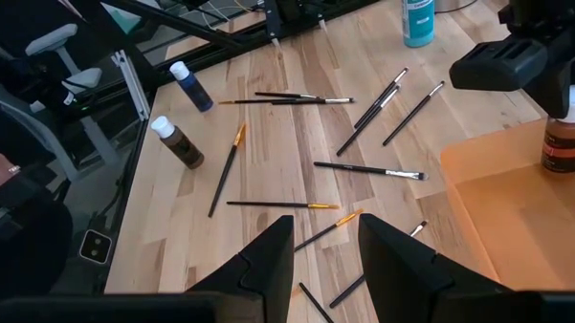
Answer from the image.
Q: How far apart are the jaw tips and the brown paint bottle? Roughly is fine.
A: 0.29 metres
